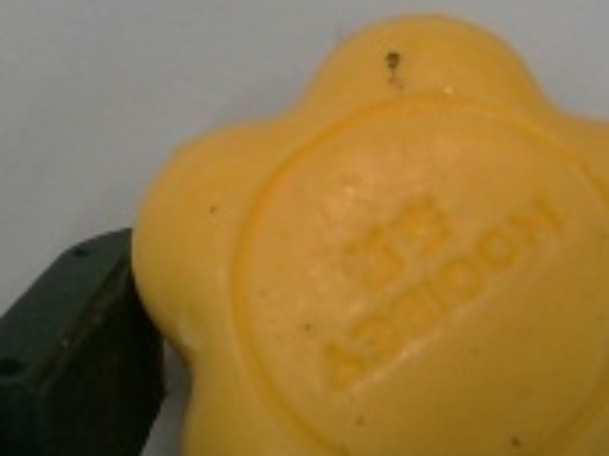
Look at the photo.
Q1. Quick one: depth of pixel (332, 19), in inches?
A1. 4.8 in from the camera.

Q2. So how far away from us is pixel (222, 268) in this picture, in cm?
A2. Roughly 6.8 cm.

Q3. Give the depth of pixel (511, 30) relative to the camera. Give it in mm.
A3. Estimated at 119 mm.

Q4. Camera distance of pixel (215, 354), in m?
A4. I'd estimate 0.066 m.

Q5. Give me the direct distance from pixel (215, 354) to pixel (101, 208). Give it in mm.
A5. Approximately 57 mm.

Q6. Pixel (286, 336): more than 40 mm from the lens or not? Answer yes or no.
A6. yes

